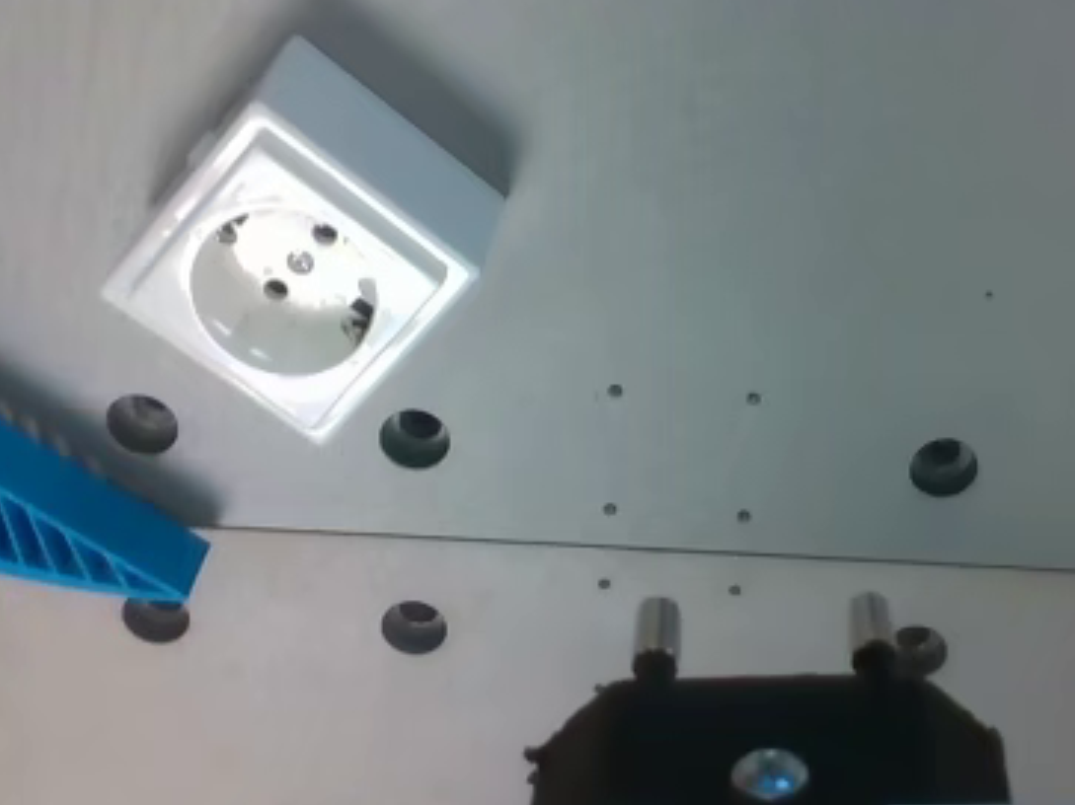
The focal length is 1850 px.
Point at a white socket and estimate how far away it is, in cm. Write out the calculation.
Pixel: (318, 235)
Edges: (213, 371), (407, 124)
Size in the image = sqrt((407 - 213)**2 + (371 - 124)**2) = 314 px
True size ~ 7.0 cm
Depth = focal length * true size / size in the image = 1850 * 7.0 / 314 = 41.2 cm
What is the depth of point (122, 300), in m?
0.401
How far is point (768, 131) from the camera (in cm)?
43.3
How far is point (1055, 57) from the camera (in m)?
0.426
